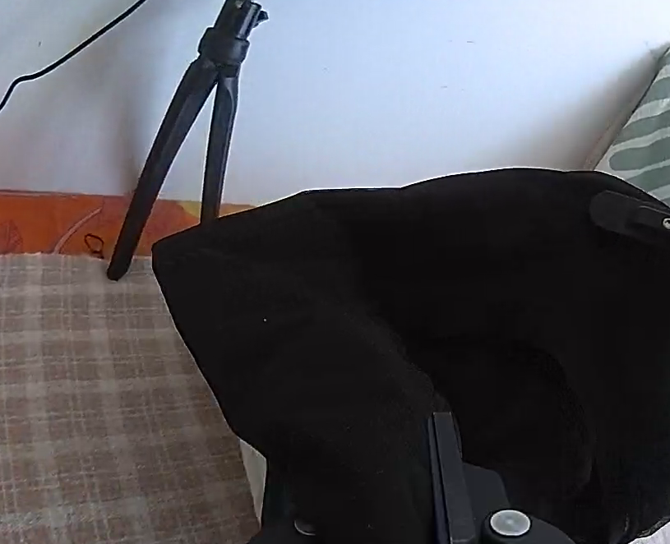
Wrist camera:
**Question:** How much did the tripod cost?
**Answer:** The photo can't show what it cost.

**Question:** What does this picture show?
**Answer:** A large piece of black fabric is in front of the camera, with a black tripod standing on a plaid cover near a pale wall and a green-and-white patterned item at the right edge.

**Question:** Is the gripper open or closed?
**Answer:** It's hard to tell, because its dark parts blend into what is in front of them.

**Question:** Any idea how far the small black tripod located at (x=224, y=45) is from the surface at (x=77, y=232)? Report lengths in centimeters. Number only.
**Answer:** 18.0

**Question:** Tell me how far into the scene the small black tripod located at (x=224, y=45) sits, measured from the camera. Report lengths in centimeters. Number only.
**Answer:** 29.2

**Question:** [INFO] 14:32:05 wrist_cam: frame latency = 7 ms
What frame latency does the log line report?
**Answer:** 7 ms

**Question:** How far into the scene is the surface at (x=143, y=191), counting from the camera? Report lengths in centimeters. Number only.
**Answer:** 32.0

